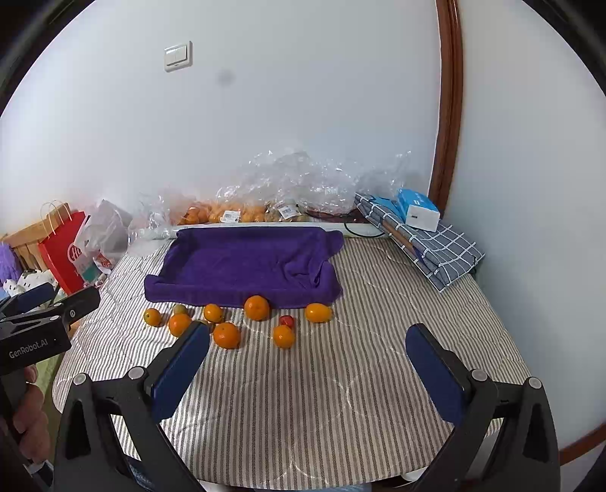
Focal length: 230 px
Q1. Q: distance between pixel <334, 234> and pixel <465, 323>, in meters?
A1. Measured point to point, pixel <334, 234> and pixel <465, 323> are 0.342 m apart.

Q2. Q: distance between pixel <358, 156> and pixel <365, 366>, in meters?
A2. Measured point to point, pixel <358, 156> and pixel <365, 366> are 0.568 m apart.

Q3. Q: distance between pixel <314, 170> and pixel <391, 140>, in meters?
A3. Measured point to point, pixel <314, 170> and pixel <391, 140> are 0.261 m apart.

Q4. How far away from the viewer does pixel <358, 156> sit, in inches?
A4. The range from the camera to pixel <358, 156> is 25.0 in.

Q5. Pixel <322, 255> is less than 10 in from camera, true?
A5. No.

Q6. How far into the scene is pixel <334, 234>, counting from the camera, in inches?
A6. The depth of pixel <334, 234> is 20.8 in.

